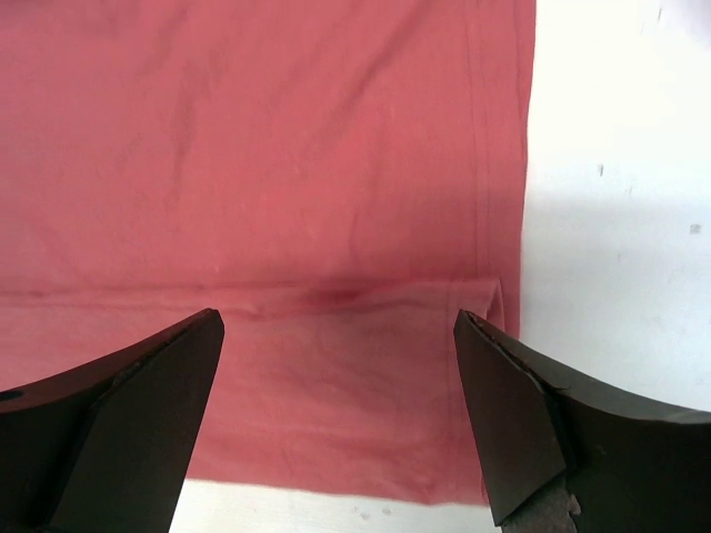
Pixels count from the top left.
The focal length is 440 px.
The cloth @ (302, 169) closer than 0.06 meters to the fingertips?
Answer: No
